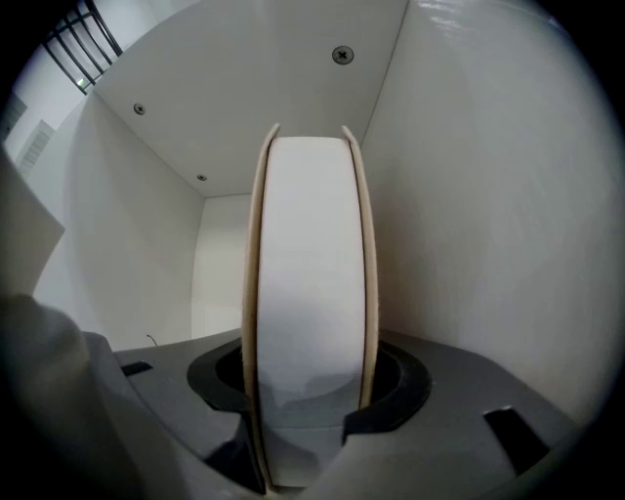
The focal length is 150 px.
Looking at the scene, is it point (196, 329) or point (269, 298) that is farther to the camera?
point (196, 329)

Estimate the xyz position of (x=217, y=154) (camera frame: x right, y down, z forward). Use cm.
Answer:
(-11.1, -11.1, 13.8)

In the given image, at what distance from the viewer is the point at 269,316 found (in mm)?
61

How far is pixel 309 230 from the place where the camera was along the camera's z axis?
0.066 metres

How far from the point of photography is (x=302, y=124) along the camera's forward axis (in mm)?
111

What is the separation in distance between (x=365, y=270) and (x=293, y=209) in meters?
0.043

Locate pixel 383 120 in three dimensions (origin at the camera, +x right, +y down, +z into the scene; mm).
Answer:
(58, -105, 90)

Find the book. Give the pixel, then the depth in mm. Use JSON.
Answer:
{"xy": [308, 294], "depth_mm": 63}

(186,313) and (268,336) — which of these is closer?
(268,336)

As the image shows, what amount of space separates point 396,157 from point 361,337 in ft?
0.362

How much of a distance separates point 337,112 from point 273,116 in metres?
0.055

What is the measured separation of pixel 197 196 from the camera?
0.201 metres

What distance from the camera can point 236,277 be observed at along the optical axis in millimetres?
211

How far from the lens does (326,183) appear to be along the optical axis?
0.068 metres

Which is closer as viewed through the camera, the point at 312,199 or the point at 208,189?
the point at 312,199

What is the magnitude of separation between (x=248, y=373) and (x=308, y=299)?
50 millimetres

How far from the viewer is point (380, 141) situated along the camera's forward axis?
0.328 ft

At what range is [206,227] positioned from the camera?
0.217 m
